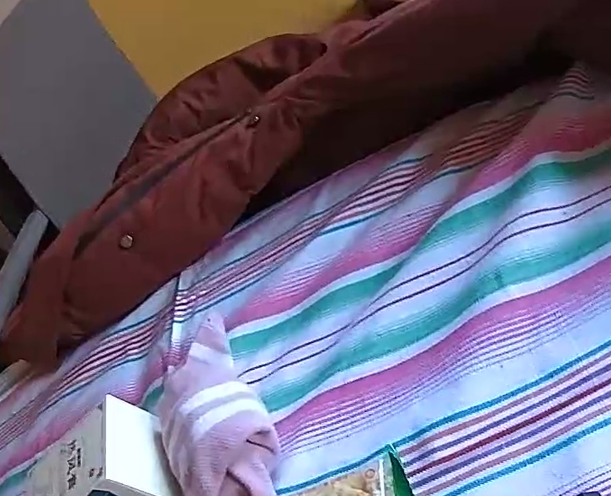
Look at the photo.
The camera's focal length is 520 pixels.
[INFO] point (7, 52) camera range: 847mm
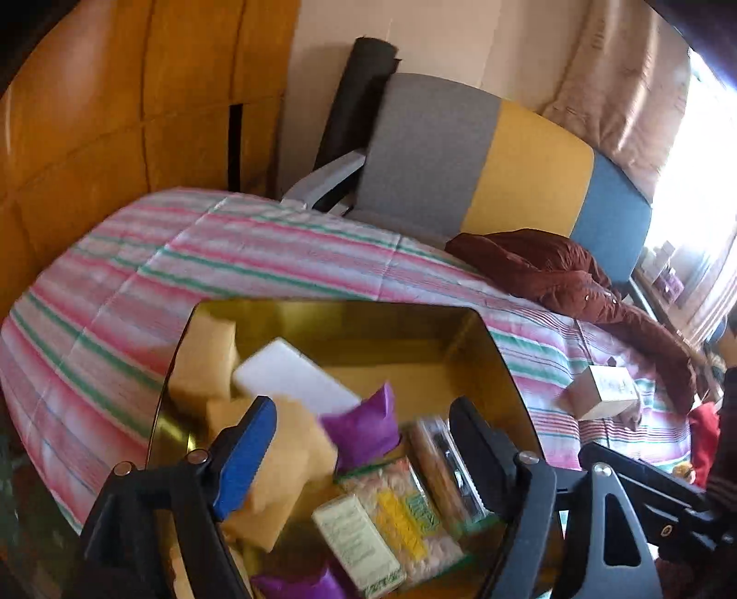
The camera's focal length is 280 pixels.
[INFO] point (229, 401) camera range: 156mm
